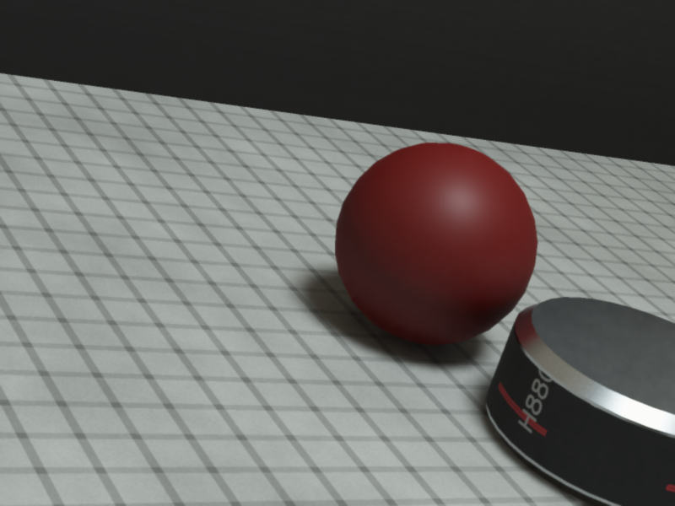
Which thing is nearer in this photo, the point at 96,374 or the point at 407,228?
the point at 96,374

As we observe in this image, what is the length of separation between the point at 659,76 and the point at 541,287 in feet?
1.24

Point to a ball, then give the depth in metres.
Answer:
(435, 243), 0.478 metres

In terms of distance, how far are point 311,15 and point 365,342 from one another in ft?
1.13

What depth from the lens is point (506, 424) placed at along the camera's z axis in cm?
46.1

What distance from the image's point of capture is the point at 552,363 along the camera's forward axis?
448 mm

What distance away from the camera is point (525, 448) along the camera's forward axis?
0.45 meters

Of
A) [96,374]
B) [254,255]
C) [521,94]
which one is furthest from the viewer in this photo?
[521,94]

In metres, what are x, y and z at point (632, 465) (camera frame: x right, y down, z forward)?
(0.083, 0.060, 0.438)

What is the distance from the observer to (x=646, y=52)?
93.0 centimetres

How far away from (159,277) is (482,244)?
106 millimetres

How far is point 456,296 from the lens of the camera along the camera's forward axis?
483 millimetres

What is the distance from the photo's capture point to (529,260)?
49.6 cm

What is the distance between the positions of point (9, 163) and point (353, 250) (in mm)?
141

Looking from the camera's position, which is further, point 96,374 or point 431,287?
point 431,287

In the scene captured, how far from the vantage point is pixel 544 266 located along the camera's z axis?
2.059 feet

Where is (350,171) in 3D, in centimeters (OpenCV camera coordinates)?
(0.6, -3.5, 66.5)

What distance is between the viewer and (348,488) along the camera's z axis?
0.41 m
